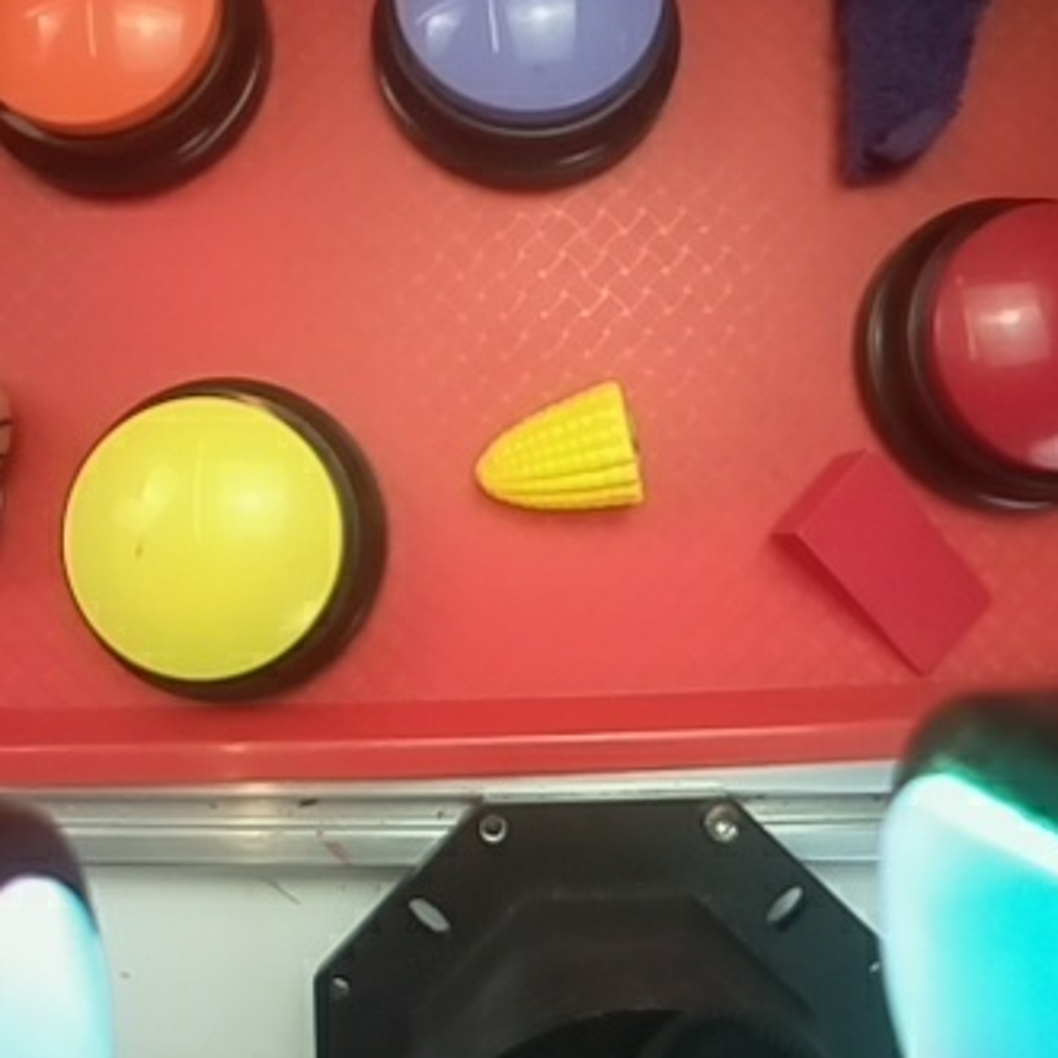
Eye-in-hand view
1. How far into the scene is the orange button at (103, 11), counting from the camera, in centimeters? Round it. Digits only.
26
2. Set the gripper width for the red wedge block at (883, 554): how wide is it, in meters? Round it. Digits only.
0.03
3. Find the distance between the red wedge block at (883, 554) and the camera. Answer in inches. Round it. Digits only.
11
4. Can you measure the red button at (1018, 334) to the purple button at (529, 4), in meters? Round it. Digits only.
0.15
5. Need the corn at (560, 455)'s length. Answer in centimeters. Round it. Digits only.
5
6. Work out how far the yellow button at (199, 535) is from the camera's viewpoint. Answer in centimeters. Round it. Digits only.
26
